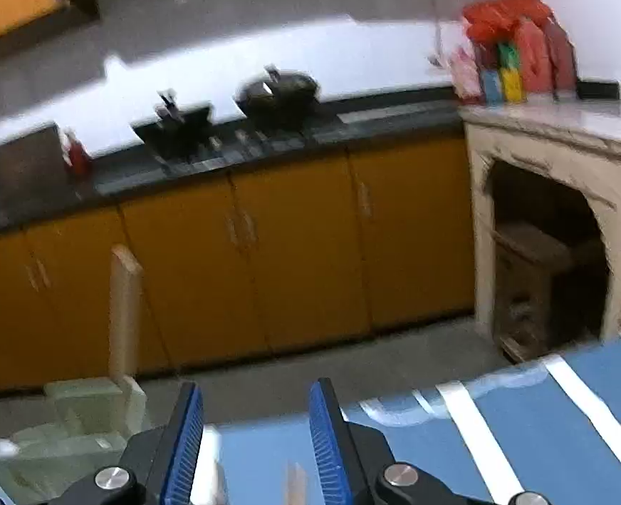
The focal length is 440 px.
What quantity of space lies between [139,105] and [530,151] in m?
1.53

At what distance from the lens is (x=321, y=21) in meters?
1.70

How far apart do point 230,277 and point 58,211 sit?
62.7 cm

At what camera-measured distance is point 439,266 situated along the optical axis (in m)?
1.51

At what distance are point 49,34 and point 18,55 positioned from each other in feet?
0.80

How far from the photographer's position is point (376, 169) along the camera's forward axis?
1367mm

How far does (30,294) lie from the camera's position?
1.36 m

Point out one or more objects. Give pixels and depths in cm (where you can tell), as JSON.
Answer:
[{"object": "spatula handle", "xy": [124, 319]}, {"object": "green holder", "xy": [59, 448], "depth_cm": 21.8}, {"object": "cloth", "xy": [614, 462], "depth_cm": 28.6}]

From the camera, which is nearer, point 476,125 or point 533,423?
point 533,423

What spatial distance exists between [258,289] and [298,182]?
1.254ft

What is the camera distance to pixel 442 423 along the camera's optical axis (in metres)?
0.39

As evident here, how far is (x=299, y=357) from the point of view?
5.224ft

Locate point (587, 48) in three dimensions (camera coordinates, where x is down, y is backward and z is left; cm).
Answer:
(-87.3, -145.3, -120.1)

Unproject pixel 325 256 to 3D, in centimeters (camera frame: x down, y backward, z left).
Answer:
(1.2, -145.3, -4.8)

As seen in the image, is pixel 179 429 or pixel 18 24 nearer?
pixel 179 429

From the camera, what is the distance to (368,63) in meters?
1.78

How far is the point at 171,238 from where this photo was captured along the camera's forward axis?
137.0 cm

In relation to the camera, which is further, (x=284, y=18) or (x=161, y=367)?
(x=284, y=18)
